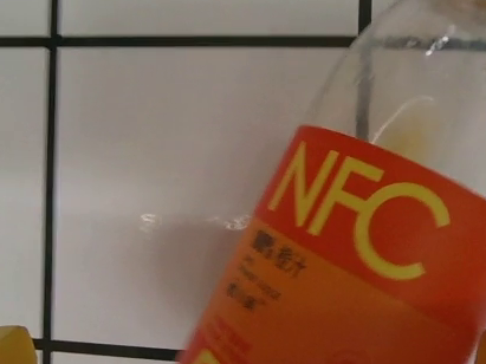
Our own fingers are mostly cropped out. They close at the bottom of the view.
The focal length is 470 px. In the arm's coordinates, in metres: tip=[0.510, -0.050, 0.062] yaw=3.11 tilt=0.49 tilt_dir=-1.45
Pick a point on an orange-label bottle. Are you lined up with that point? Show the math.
Orange-label bottle: pixel (370, 272)
Where the gripper would land: (255, 351)
Gap right in the image ≈ 0.020 m
Gap up in the image ≈ 0.018 m
Image right, in the arm's axes = (cos(yaw), sin(yaw)) = (cos(3.11), sin(3.11)) = (-1.000, 0.032)
Image up, in the arm's axes = (-sin(yaw), cos(yaw)) = (-0.032, -1.000)
Move = gap right × image right + gap up × image up = 0.020 × (-1.000, 0.032) + 0.018 × (-0.032, -1.000) = (-0.021, -0.017) m
New position = tip + move = (0.510, -0.050) + (-0.021, -0.017) = (0.489, -0.067) m
Length of the move = √((-0.021)² + (-0.017)²) = 0.027 m
Lined up (within 0.02 m)? 0.027 ≥ 0.02, so no
